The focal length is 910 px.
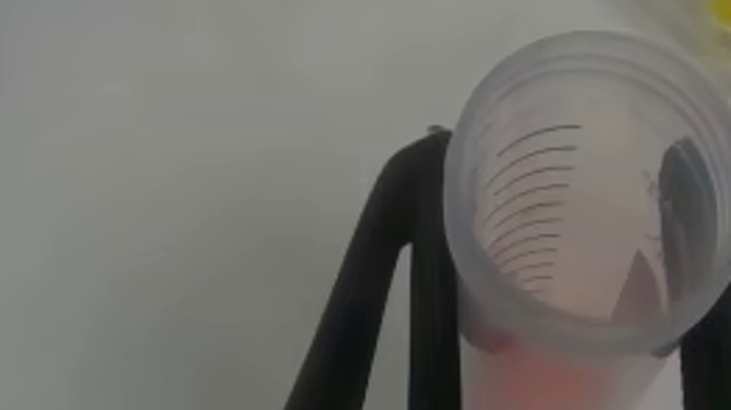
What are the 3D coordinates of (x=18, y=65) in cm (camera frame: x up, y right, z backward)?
(5.6, -13.8, -38.6)

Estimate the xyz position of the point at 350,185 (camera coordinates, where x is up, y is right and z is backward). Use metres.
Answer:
(0.007, -0.004, -0.331)

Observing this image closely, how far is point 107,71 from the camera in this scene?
1.229 feet

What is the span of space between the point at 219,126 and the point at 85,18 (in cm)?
8.2

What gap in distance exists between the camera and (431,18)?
35.1 centimetres

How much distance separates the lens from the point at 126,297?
0.335m

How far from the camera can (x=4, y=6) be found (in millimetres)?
399

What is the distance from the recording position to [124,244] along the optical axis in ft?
1.125

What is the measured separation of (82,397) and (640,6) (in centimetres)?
24.4

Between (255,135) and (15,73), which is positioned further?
(15,73)

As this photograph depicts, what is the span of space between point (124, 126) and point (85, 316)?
2.95 inches

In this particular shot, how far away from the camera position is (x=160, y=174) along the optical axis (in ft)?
1.151

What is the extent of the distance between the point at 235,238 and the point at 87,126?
8.0 centimetres

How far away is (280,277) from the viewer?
32.4 cm

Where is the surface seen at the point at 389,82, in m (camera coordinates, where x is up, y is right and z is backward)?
(0.046, 0.010, -0.344)

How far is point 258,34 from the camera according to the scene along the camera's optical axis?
1.199 ft

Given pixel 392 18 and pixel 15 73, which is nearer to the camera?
pixel 392 18

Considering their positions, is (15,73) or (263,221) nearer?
(263,221)

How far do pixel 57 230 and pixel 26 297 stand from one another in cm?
2.6

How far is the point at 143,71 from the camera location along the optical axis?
0.371m

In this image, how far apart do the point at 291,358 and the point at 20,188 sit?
0.130 metres
